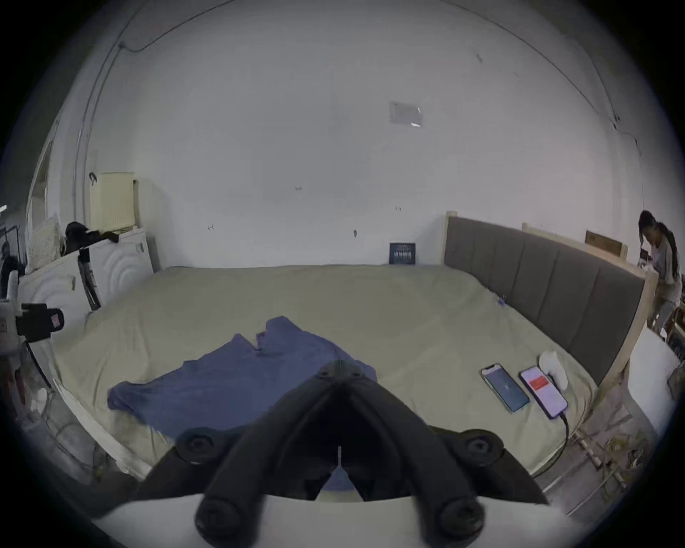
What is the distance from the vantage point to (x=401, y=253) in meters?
1.28

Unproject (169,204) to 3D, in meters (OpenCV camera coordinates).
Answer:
(-1.309, -0.529, 1.107)

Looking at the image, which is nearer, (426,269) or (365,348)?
(365,348)

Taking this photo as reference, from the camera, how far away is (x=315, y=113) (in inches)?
38.34

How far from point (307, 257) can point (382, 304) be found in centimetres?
69.8

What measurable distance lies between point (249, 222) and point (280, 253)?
290 millimetres

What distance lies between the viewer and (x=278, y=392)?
1.185ft

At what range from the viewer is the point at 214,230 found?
1192 millimetres

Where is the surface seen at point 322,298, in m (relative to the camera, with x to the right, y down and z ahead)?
(-0.079, 0.091, 0.777)

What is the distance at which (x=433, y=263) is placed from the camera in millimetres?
1256

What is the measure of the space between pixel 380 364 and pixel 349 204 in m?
0.97

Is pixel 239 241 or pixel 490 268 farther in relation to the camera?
pixel 239 241

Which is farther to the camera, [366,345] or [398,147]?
[398,147]

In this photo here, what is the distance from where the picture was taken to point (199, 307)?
673mm

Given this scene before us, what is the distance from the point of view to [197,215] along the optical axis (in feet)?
3.77

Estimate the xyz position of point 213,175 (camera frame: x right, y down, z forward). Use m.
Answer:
(-0.856, -0.657, 1.069)

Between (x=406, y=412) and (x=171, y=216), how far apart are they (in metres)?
1.77

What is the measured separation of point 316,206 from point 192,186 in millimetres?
924

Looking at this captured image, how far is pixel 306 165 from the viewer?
108.7cm

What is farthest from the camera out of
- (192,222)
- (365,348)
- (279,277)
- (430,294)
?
(192,222)

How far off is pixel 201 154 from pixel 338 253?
119.8 cm

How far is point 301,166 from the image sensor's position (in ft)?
3.57

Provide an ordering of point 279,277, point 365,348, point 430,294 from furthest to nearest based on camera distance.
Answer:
point 279,277, point 430,294, point 365,348
